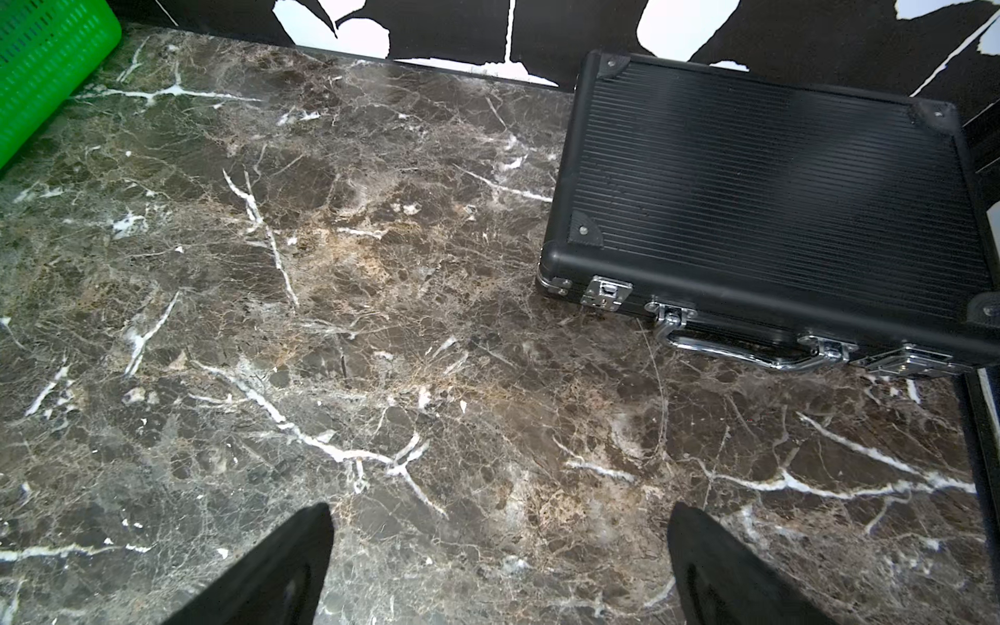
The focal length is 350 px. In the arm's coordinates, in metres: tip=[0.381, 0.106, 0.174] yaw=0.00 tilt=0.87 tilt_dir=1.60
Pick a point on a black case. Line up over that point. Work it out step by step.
Black case: pixel (757, 189)
Where the gripper would land: (503, 497)
Gap right in the picture ≈ 0.184 m
Gap up in the picture ≈ 0.194 m
Picture right, in the arm's axes = (cos(yaw), sin(yaw)) = (cos(0.00), sin(0.00)) = (1.000, 0.000)
Picture up, in the arm's axes = (-sin(yaw), cos(yaw)) = (0.000, 1.000)
Move = gap right × picture right + gap up × picture up = 0.184 × (1.000, 0.000) + 0.194 × (0.000, 1.000) = (0.184, 0.194) m
New position = tip + move = (0.381, 0.106) + (0.184, 0.194) = (0.565, 0.300) m
Length of the move = √(0.184² + 0.194²) = 0.267 m
Already lined up (within 0.02 m)? 0.267 ≥ 0.02, so no
